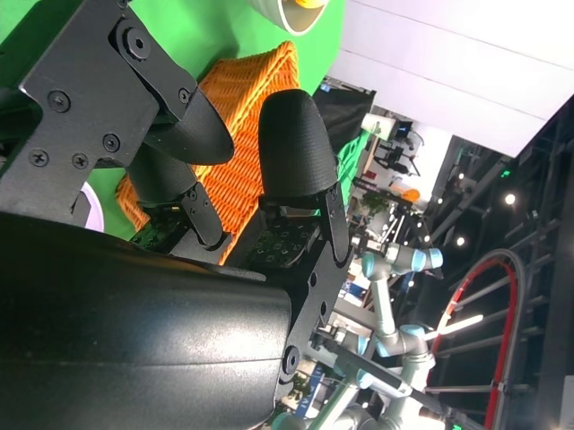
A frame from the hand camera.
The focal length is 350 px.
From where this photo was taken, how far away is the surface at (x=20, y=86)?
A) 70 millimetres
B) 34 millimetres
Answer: A
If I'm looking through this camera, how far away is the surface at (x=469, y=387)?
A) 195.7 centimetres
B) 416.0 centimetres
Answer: B
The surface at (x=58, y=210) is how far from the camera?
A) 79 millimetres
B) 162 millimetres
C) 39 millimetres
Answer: A
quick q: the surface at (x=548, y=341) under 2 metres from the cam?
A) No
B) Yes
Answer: A
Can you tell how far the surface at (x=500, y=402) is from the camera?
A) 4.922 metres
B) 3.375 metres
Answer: B
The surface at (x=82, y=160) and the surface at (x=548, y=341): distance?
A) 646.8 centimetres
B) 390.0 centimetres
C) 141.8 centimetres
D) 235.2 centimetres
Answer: B
